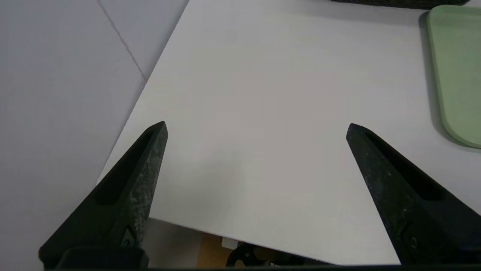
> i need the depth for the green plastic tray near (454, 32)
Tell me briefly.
It's 388 mm away.
